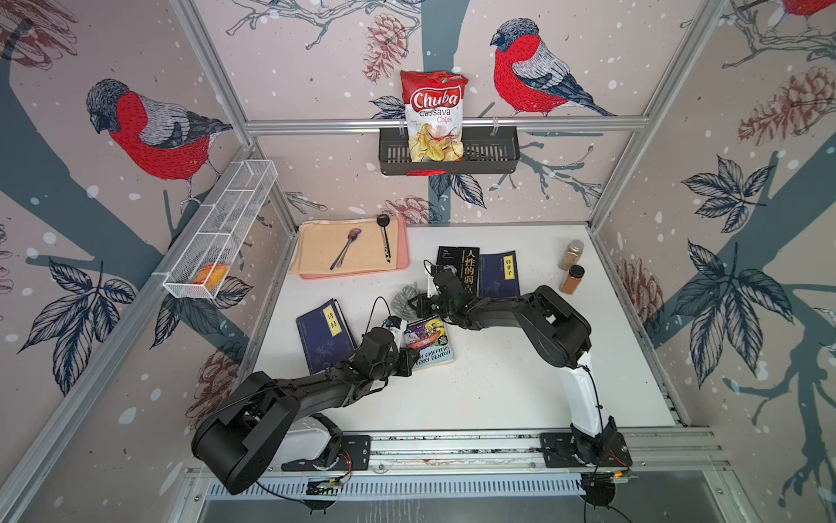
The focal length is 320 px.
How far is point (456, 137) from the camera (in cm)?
88.4
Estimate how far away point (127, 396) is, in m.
0.596
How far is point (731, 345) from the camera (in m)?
0.723
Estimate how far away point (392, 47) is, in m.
0.825
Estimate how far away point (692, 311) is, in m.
0.827
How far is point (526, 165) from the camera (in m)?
1.113
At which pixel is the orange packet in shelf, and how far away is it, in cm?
(213, 277), 67.7 cm
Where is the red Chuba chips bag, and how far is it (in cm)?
(433, 101), 83.0 cm
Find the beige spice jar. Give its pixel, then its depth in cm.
(571, 254), 103.4 cm
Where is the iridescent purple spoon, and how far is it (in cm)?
(353, 232), 120.4 cm
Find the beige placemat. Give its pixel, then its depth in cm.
(341, 245), 116.4 cm
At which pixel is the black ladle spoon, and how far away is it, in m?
(383, 220), 1.244 m
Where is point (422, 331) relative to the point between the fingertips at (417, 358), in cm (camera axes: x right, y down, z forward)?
1.3, -6.0, 4.9
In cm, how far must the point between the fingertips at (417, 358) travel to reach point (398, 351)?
10.7
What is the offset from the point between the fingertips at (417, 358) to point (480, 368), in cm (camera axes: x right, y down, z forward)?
17.6, 3.0, 0.3
